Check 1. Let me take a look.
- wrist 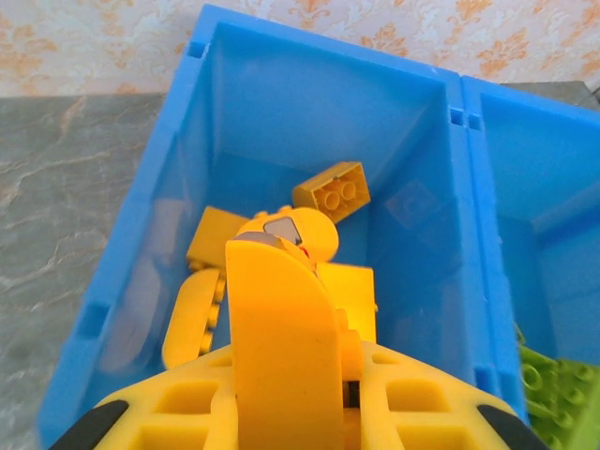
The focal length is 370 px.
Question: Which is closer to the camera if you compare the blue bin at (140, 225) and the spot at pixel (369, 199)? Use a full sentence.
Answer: Weighing the blue bin at (140, 225) against the spot at pixel (369, 199) for camera distance, the nearer is the blue bin at (140, 225).

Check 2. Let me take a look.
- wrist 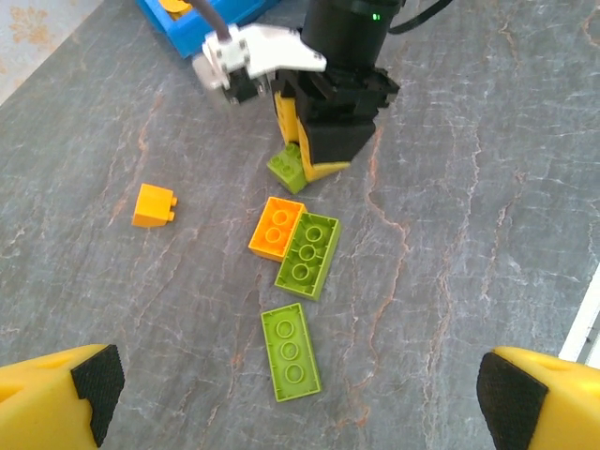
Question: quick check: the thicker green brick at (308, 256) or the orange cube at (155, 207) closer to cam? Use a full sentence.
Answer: Of the thicker green brick at (308, 256) and the orange cube at (155, 207), the one in front from the camera's view is the thicker green brick.

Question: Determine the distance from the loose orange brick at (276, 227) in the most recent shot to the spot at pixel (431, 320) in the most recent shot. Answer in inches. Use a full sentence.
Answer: The direct distance between the loose orange brick at (276, 227) in the most recent shot and the spot at pixel (431, 320) in the most recent shot works out to 5.3 inches.

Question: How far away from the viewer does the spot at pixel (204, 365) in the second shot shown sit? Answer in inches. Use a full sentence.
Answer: In camera coordinates, the spot at pixel (204, 365) in the second shot shown has a depth of 11.5 inches.

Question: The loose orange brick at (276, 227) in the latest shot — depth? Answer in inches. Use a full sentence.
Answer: The depth of the loose orange brick at (276, 227) in the latest shot is 11.8 inches.

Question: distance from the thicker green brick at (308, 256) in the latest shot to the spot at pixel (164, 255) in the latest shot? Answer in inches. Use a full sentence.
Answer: distance from the thicker green brick at (308, 256) in the latest shot to the spot at pixel (164, 255) in the latest shot is roughly 5.6 inches

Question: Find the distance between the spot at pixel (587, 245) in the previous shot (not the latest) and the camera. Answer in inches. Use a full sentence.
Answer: Seen from the camera, the spot at pixel (587, 245) in the previous shot (not the latest) lies at a depth of 10.6 inches.

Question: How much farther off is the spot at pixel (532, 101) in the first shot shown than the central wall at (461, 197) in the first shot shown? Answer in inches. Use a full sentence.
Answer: From the viewpoint, the spot at pixel (532, 101) in the first shot shown is farther than the central wall at (461, 197) in the first shot shown by approximately 1.7 inches.

